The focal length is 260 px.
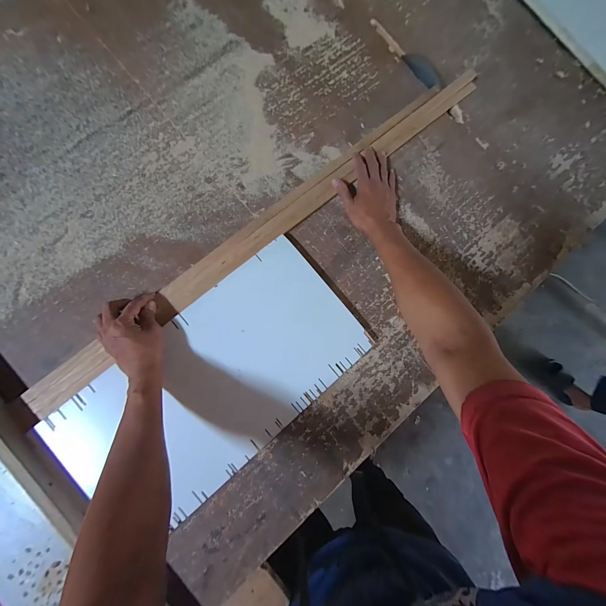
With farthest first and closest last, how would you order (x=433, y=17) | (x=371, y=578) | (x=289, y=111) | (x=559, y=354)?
(x=559, y=354) → (x=433, y=17) → (x=289, y=111) → (x=371, y=578)

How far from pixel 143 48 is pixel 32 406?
68.3cm

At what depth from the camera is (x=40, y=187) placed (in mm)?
462

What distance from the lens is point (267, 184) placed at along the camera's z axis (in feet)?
1.673

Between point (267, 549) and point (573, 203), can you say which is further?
point (573, 203)

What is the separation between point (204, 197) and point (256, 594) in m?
0.701

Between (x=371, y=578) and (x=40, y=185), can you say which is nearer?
(x=371, y=578)

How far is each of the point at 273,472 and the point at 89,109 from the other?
751mm

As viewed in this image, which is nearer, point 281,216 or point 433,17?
point 281,216

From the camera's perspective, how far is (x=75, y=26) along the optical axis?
49.5 cm

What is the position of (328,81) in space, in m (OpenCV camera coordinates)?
(0.054, -0.473, 0.549)

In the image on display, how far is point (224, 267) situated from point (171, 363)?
0.186m

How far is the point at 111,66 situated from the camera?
0.497 metres

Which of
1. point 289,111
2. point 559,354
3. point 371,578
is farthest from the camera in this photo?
point 559,354

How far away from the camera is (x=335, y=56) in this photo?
0.556m

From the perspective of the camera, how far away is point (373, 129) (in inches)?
21.52

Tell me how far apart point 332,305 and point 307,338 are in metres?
0.075

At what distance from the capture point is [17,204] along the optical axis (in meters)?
0.453

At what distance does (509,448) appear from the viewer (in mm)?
212

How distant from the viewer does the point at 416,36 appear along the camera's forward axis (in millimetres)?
581

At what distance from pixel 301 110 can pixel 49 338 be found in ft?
2.095

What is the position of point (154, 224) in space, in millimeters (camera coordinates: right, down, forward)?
(-276, -145, 480)

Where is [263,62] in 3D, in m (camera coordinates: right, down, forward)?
(-0.083, -0.500, 0.534)
